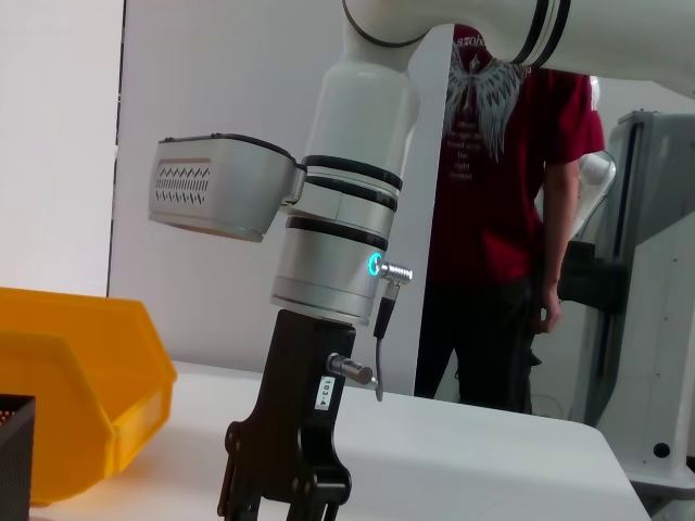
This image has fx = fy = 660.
[request] How much distance separates the camera from the surface at x=276, y=403?
[reply] 35.2 cm
[request] Depth-wise, which is further back, the surface at x=608, y=186 or the surface at x=144, y=228?
[reply] the surface at x=608, y=186
[request] how far away is the surface at x=677, y=115 from the camera in this shot
[reply] 188.9 cm
[request] I want to know how far the surface at x=667, y=397 is from the camera.
[reply] 193.5 cm
[request] Tell me: the surface at x=415, y=249 or the surface at x=15, y=166, which is nearer the camera?
[reply] the surface at x=15, y=166
